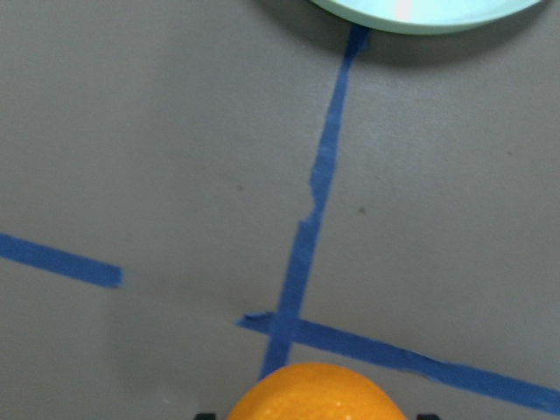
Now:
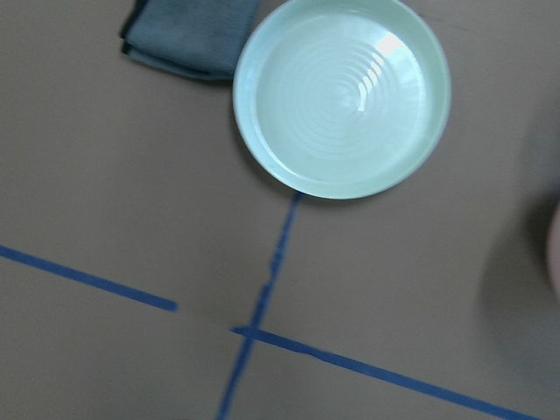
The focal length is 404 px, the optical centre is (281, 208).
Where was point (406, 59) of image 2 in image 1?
out of view
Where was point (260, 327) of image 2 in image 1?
[301, 314]
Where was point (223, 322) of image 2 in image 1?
[220, 307]
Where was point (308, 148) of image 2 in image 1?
out of view
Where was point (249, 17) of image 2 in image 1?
out of view
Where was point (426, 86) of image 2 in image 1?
out of view
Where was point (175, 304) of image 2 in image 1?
[118, 271]
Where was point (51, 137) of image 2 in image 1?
out of view
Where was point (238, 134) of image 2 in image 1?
out of view
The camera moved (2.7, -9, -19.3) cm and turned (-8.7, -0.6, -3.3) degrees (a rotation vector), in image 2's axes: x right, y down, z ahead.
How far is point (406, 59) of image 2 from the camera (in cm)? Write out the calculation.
Same point in image 1: out of view, so can't triangulate
Estimated depth ≈ 36.7 cm
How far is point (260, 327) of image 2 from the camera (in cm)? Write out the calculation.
Same point in image 1: (301, 314)
Lens distortion: small
Without the rotation = (301, 314) rotated by (8.7, 0.6, 3.3) degrees = (300, 252)
Parallax in y = 252 - 327 = -75 px
Pixels from centre = 252 - 208 = 44 px
Depth = (focal length × move down - pixels from centre × move ahead) / parallax = (404 × (-9) - 44 × (-19.3)) / (-75) = (-3636 - (-849.2)) / (-75) = -2786.8 / (-75) = 37.2 cm
